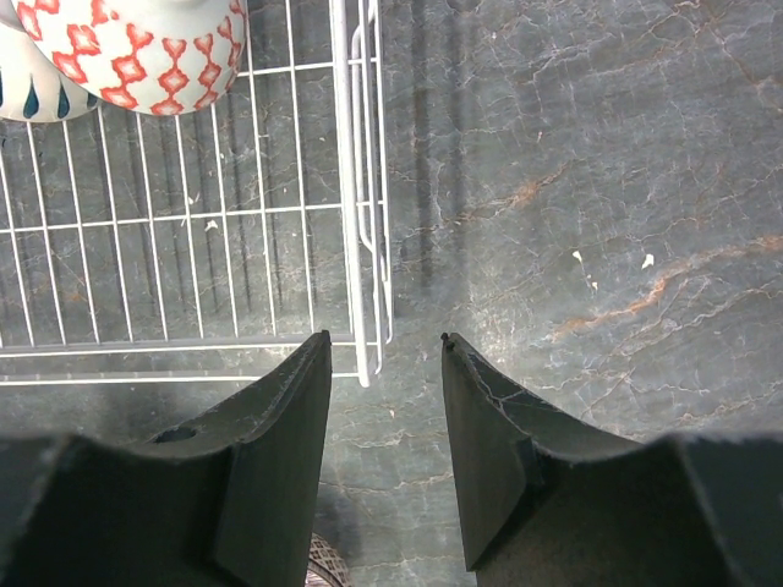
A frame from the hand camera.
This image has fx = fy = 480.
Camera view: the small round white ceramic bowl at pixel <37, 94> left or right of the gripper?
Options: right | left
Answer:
left
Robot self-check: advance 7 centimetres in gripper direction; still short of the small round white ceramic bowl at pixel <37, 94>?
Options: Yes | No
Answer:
Yes
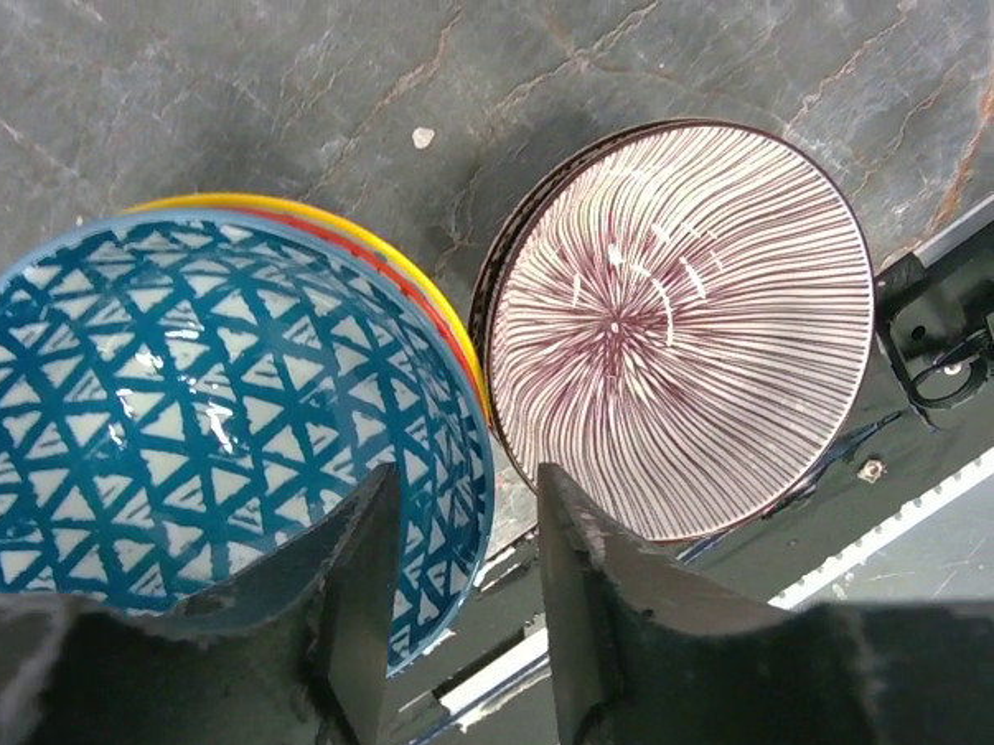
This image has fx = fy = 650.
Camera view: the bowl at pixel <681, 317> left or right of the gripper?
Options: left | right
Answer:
right
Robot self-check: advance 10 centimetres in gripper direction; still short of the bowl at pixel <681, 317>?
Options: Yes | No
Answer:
No
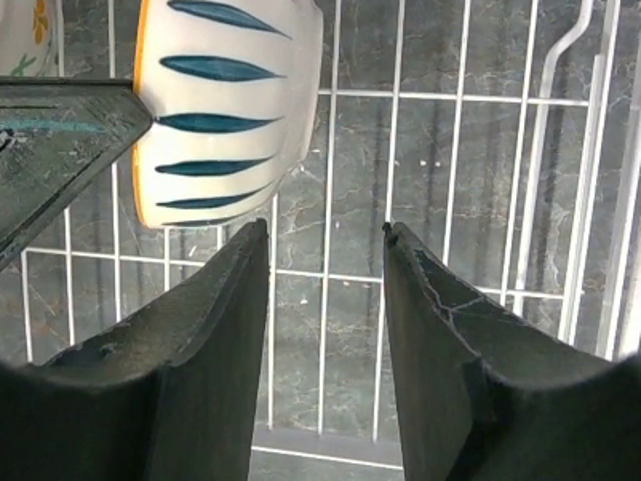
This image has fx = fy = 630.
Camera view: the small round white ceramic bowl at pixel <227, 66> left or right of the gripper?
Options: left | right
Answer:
left
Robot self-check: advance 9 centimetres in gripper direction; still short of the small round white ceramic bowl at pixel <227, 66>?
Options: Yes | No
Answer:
No
